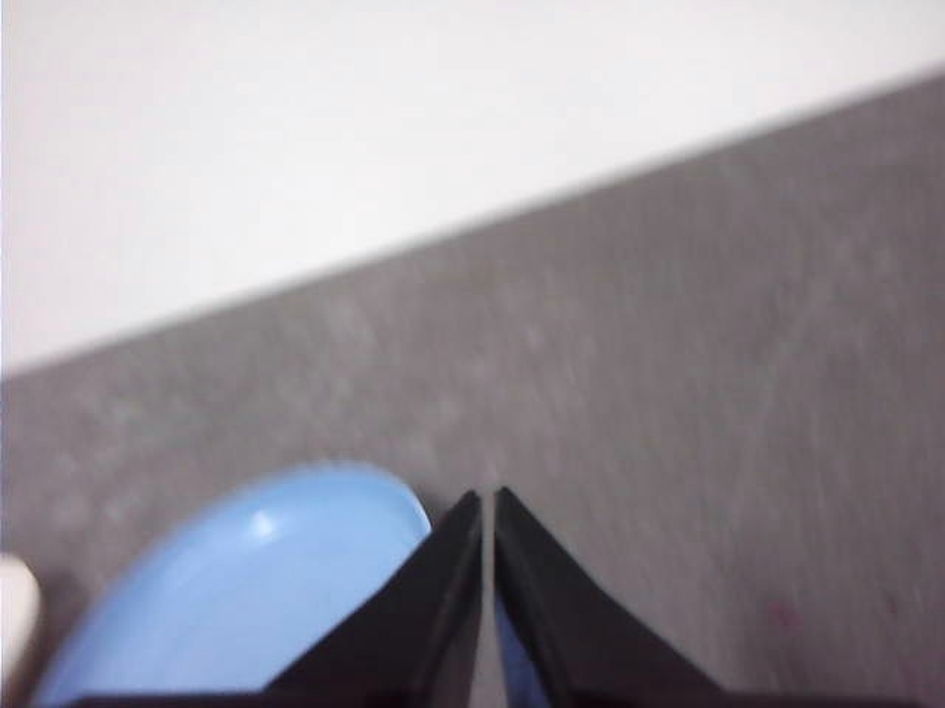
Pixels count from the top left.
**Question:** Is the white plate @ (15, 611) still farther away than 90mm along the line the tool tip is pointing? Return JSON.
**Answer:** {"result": true}

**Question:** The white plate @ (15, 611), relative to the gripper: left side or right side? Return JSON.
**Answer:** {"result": "left"}

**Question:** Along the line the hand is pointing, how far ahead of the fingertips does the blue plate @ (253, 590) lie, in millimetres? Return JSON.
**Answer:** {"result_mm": 182}

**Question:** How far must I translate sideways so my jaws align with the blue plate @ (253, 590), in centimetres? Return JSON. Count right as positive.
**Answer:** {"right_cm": -12}

